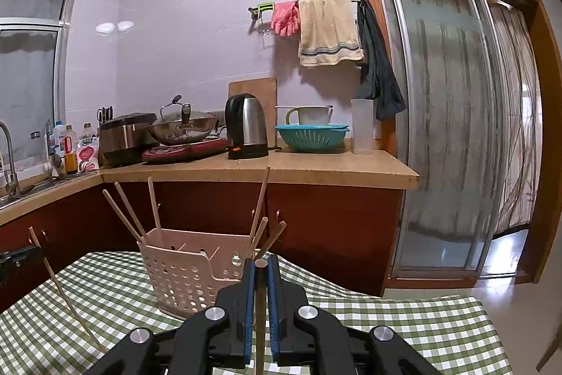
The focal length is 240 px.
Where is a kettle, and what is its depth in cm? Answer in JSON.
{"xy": [243, 110], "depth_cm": 77.1}
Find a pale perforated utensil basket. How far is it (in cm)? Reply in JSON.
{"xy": [195, 264], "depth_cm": 32.0}
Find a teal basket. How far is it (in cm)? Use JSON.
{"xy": [302, 139], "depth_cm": 86.8}
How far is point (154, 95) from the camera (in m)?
1.309
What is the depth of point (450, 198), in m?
1.162
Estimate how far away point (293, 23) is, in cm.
85.5
